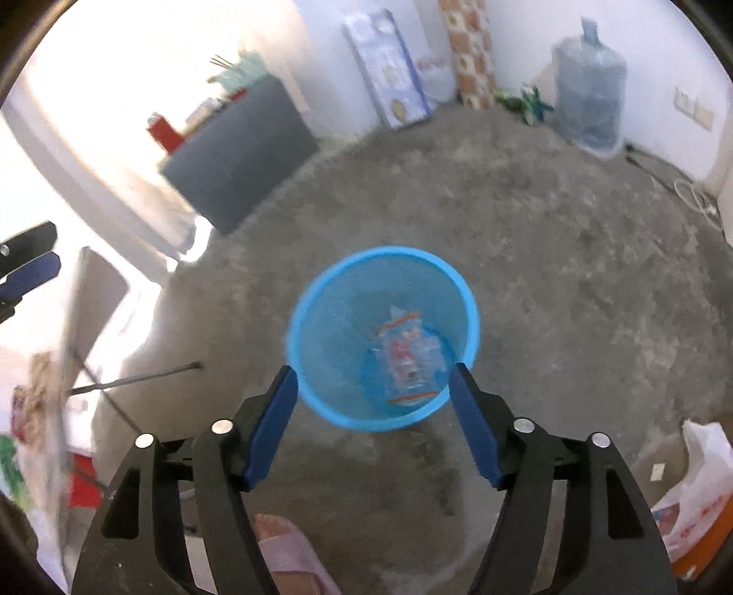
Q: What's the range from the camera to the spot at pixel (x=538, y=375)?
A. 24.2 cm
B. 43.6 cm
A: B
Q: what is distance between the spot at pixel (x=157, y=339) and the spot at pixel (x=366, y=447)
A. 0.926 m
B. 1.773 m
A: A
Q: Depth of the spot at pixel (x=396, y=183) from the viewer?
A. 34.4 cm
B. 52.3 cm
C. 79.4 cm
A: C
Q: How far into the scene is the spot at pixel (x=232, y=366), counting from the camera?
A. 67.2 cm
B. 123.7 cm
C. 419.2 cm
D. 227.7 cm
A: A
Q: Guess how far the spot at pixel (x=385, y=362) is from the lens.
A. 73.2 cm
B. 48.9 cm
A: B
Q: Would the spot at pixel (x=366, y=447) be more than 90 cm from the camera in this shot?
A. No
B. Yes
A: A
